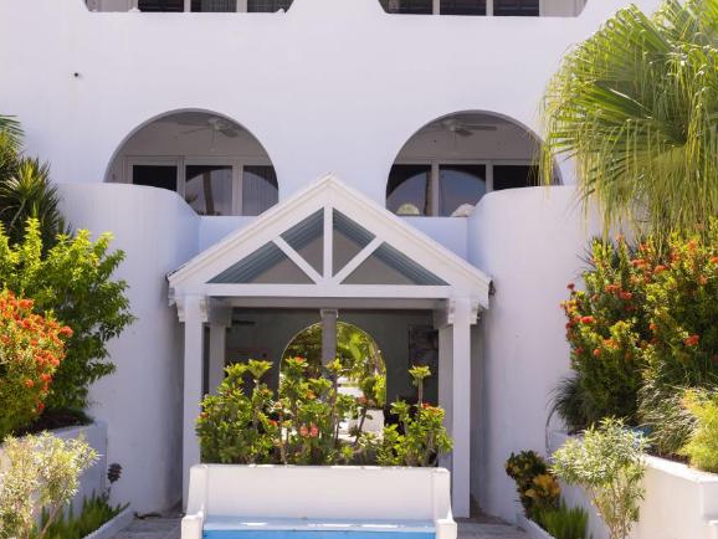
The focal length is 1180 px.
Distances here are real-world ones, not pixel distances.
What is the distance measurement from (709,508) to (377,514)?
9.48 ft

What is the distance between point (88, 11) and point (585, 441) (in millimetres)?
10276

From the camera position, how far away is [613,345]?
36.5 ft

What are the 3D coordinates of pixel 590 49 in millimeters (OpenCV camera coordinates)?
(1714, -1635, 8839)

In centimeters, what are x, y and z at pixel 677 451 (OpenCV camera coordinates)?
(251, 144, 951)

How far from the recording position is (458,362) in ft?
43.5

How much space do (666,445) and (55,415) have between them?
20.5ft

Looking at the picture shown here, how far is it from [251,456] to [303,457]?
0.45 meters

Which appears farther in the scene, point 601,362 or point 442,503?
point 601,362

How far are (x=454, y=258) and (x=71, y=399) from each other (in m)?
4.40

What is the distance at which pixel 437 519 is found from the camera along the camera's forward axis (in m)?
9.56

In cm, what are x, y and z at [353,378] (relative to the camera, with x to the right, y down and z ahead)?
(-6, 103, 1130)

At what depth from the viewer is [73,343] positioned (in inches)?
469

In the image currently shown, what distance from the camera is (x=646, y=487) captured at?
9.23 metres

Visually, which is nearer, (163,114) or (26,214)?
(26,214)

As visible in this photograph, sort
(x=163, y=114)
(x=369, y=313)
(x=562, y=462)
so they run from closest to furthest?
(x=562, y=462) < (x=163, y=114) < (x=369, y=313)

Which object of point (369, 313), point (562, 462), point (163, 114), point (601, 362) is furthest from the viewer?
point (369, 313)

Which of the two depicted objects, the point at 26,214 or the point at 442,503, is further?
the point at 26,214

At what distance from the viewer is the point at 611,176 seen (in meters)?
8.68

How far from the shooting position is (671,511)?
865cm

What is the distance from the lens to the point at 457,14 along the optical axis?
19.4m

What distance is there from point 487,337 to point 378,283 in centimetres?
155

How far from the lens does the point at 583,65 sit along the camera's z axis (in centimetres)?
881
